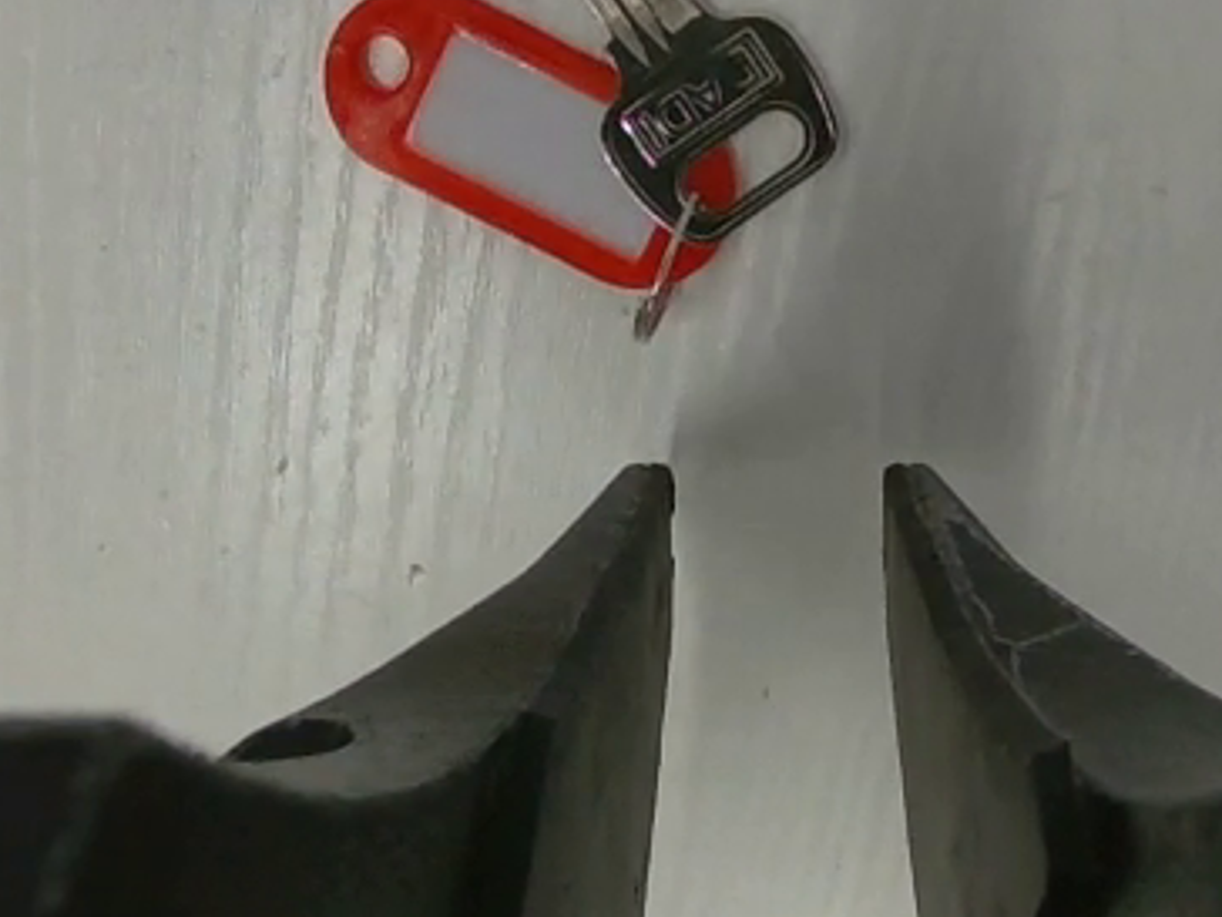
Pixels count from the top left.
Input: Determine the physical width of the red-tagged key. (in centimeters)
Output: ~2.2 centimetres.
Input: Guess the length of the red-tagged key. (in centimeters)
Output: ~3.5 centimetres.
